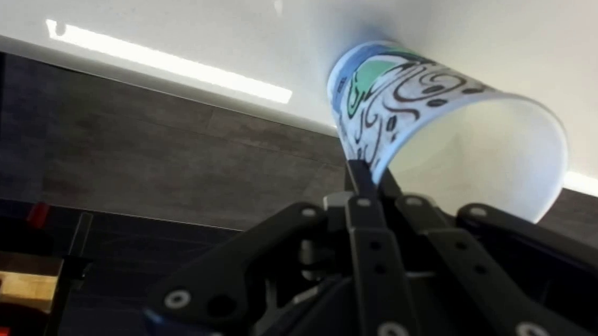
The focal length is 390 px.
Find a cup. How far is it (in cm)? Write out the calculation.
Position in the image: (465, 140)
Edge pixels: (327, 89), (561, 186)
Size in the image = √((561 - 327)² + (186 - 89)²) = 253 px
Actual size ≈ 12.7 cm
Distance from the camera = focal length × actual size / size in the image = 390 × 12.7 / 253 = 19.6 cm
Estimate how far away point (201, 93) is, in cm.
24.0
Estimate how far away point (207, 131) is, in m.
1.31
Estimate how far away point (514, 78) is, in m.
0.27
